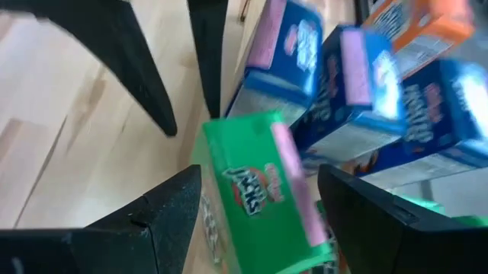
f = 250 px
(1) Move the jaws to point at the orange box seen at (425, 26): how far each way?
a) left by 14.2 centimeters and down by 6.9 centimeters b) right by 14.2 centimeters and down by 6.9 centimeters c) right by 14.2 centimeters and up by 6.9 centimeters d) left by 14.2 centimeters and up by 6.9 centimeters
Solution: c)
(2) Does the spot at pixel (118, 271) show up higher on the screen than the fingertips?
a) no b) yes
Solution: a)
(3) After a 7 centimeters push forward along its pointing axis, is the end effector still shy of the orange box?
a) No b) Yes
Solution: b)
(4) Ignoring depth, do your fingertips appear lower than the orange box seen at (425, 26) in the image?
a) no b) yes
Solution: b)
